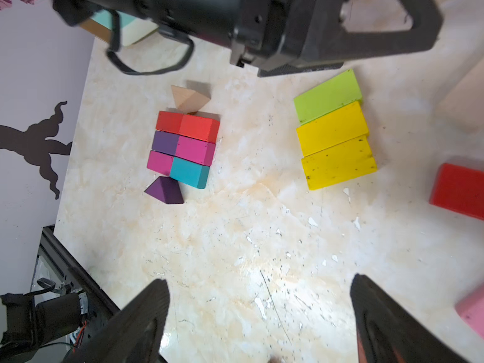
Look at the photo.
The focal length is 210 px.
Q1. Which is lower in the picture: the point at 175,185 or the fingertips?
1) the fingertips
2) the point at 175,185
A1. 1)

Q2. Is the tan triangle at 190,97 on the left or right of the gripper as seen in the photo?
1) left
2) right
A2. 1)

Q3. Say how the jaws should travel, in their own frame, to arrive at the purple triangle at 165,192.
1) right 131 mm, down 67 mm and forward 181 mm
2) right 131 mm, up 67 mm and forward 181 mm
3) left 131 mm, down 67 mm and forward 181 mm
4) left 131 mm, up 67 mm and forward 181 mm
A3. 3)

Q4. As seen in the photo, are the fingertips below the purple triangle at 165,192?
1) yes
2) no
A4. 1)

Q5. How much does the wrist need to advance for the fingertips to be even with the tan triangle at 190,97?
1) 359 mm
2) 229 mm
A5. 2)

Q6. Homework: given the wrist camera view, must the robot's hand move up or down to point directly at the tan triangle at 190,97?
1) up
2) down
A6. 1)

